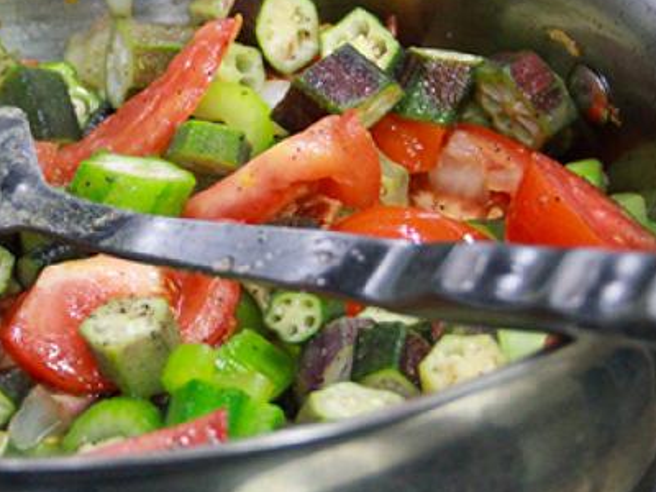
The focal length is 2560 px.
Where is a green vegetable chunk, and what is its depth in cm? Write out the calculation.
Position in the image: (133, 182)
Edge pixels: (74, 176), (192, 191)
Apparent size = sqrt((192 - 74)^2 + (191 - 176)^2) = 119 px
Real size: about 2.5 cm
Depth = focal length * real size / apparent size = 2560 * 2.5 / 119 = 53.8 cm
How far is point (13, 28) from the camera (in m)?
0.614
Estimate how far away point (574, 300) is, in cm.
40.1
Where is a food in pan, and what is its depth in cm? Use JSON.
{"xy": [53, 304], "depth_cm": 51.0}
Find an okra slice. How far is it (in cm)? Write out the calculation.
Position in the image: (337, 91)
Edge pixels: (273, 110), (392, 79)
Apparent size = sqrt((392 - 273)^2 + (110 - 79)^2) = 123 px
Real size: about 2.7 cm
Depth = focal length * real size / apparent size = 2560 * 2.7 / 123 = 56.2 cm
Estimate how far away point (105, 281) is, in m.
0.512
